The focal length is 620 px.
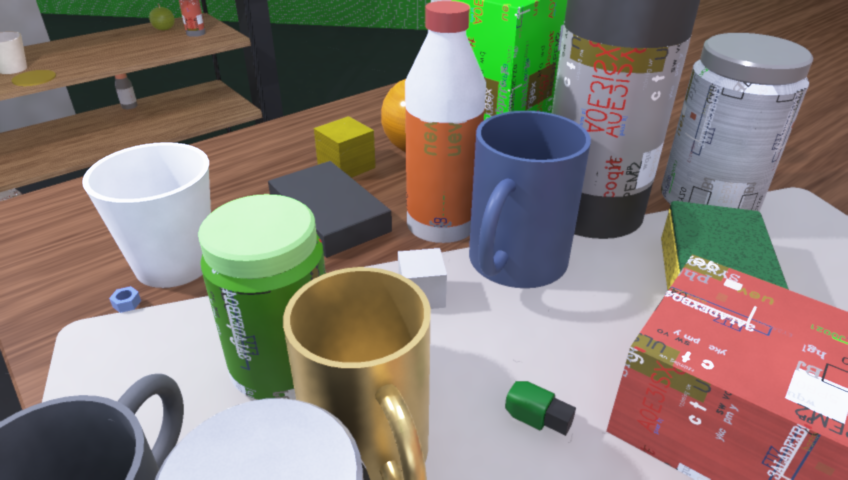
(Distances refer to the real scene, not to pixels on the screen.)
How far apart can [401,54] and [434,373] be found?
2.615m

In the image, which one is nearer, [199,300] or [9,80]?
[199,300]

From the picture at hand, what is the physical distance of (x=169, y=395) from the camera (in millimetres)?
307

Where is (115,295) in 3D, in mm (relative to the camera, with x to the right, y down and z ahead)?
(-213, 38, 429)

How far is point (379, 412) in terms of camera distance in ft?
0.910

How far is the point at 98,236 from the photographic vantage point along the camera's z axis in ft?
1.653

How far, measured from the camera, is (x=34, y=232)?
0.508 m

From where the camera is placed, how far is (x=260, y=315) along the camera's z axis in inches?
12.59

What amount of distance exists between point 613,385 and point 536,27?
28.7cm

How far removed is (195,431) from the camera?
23.2cm

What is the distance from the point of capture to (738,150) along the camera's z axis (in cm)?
47.2

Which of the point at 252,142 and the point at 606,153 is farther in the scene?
the point at 252,142

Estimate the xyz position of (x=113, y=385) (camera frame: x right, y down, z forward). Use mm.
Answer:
(-187, 88, 376)

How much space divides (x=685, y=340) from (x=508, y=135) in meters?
0.205

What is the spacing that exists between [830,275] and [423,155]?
1.039 ft

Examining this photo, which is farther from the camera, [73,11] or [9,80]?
[73,11]

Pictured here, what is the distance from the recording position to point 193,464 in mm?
221
